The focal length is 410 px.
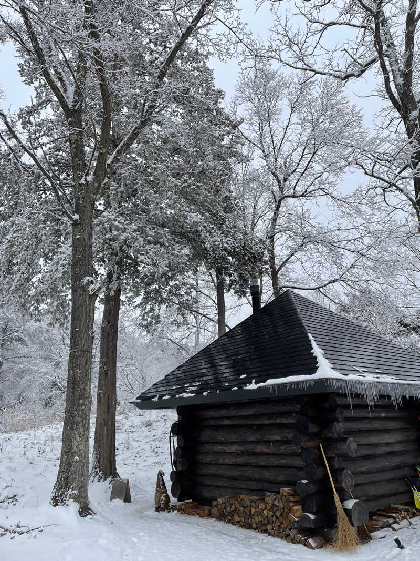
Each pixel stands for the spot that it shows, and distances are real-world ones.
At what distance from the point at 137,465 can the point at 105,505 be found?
4315 millimetres

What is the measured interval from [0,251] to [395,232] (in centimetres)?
1147

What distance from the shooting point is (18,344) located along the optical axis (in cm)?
2466

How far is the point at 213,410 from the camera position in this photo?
26.9 feet

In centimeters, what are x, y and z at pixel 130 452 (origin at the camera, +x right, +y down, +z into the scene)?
(-273, 592, 1420)

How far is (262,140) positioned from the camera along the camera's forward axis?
16234 millimetres

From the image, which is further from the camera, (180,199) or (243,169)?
(243,169)

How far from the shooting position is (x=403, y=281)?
1622 cm

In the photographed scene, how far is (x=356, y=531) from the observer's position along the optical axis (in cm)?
568

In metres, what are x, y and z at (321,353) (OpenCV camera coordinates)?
(1.66, 1.09, 6.20)

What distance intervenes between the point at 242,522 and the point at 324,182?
38.6 ft

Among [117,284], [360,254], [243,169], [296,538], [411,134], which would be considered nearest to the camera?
[296,538]

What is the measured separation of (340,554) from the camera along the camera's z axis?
17.4 ft

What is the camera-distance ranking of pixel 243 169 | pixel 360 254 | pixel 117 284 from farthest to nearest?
pixel 243 169, pixel 360 254, pixel 117 284

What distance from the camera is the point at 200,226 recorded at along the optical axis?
10.9 metres

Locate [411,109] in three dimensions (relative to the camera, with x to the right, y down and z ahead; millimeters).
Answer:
(4071, -3441, 8336)

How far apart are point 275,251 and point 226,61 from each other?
340 inches

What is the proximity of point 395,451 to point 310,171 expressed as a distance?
10.6 m

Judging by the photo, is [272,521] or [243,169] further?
[243,169]

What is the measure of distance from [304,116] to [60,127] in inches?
366

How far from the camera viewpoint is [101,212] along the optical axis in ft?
35.3

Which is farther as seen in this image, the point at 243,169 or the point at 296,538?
the point at 243,169

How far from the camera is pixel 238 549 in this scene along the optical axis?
5758mm
